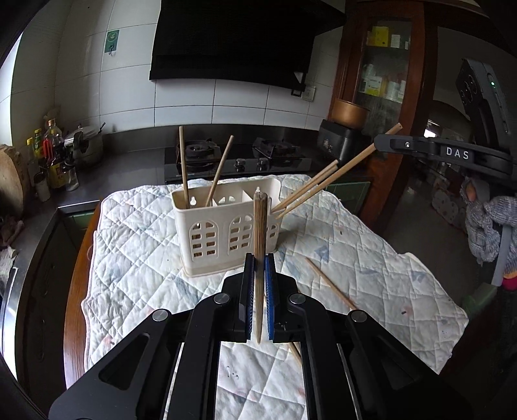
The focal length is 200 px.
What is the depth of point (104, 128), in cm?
76.8
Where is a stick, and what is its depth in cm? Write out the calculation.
Pixel: (318, 180)
Edge pixels: (271, 213), (337, 164)
Apparent size = √((337 − 271)² + (213 − 164)²) = 82 px
True size ≈ 14.4 cm
Distance from the camera = focal length × true size / apparent size = 200 × 14.4 / 82 = 35.1 cm
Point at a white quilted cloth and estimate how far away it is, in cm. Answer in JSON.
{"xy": [137, 276], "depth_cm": 30.2}
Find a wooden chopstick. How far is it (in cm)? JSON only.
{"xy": [226, 149], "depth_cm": 31.2}
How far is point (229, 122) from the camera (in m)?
1.097
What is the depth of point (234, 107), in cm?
105.2
